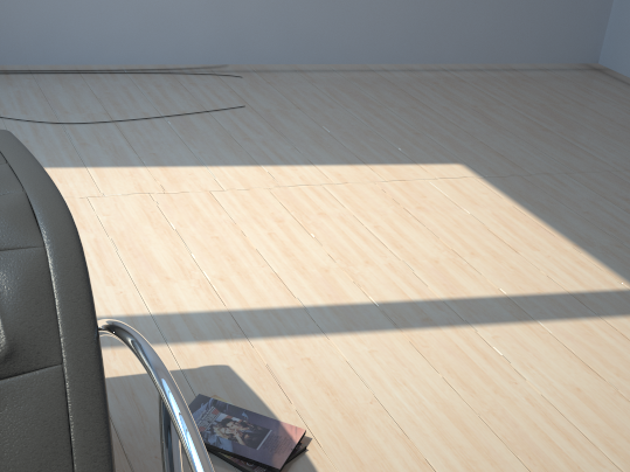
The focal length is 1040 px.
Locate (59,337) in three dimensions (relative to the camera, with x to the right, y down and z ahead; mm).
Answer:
(-493, 195, 1979)

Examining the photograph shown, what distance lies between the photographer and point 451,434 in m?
2.86

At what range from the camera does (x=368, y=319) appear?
3.37 m

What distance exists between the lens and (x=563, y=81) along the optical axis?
642 cm

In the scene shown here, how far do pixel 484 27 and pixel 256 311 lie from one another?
11.6 ft

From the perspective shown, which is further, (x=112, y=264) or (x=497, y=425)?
(x=112, y=264)

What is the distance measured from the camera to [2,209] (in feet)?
6.97

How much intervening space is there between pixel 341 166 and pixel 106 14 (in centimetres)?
162

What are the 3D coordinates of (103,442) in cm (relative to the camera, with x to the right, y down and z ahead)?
(-39, 38, 192)

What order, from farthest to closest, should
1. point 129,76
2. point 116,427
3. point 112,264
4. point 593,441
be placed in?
point 129,76, point 112,264, point 593,441, point 116,427

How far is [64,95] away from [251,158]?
43.7 inches

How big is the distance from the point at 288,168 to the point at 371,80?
5.28ft

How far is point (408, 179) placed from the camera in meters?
4.56

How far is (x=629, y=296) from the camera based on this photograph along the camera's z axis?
3.79 metres

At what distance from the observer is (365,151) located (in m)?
4.81

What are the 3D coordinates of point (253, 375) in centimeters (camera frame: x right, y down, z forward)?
(-18, 40, 298)

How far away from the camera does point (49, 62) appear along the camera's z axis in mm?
5276

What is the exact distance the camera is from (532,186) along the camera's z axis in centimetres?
468

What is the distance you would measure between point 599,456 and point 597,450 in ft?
0.09

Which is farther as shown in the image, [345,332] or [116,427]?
[345,332]

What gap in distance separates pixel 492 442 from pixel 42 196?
140 cm

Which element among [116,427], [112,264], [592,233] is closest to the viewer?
[116,427]

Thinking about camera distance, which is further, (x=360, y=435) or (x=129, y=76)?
(x=129, y=76)
